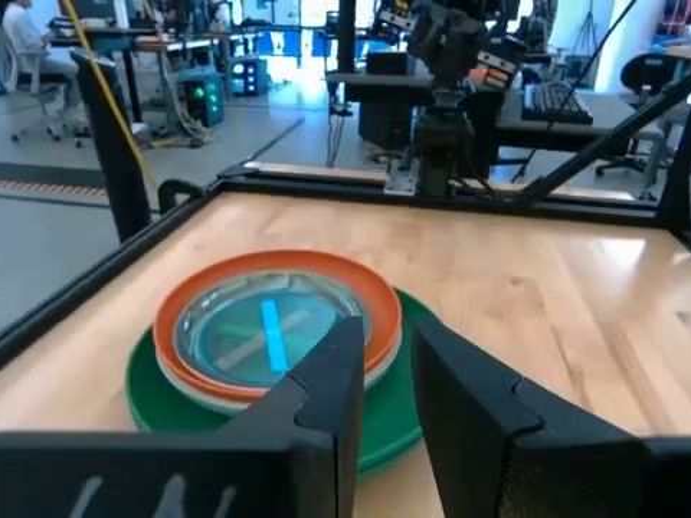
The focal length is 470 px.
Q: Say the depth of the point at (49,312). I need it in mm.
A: around 443 mm
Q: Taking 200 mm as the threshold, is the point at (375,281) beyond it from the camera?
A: yes
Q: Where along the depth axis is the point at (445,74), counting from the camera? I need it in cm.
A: around 56.2 cm
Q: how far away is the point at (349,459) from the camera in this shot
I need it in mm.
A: around 74 mm
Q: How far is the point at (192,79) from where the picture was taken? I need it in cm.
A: around 449.7 cm
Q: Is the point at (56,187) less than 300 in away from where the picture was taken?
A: yes
